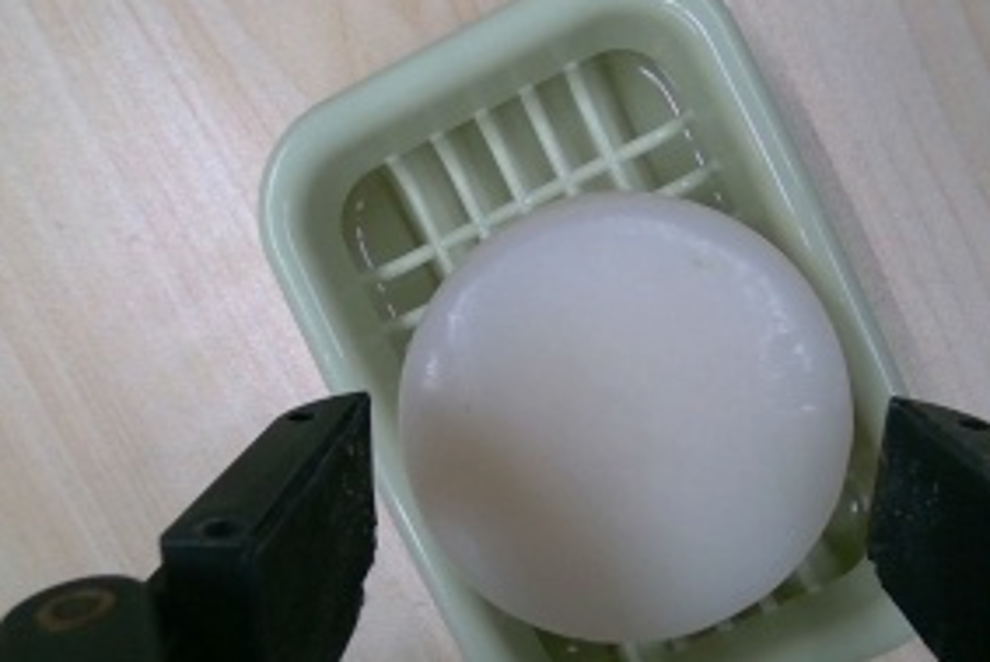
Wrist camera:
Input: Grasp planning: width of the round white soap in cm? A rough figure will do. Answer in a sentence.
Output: To fit around the round white soap, the fingers should spread 6 centimetres.
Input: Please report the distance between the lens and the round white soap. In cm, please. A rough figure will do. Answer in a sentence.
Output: The camera sees the round white soap at a depth of 10 centimetres.
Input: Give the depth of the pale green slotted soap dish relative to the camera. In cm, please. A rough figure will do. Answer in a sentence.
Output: The distance from the camera to the pale green slotted soap dish is 12 centimetres.
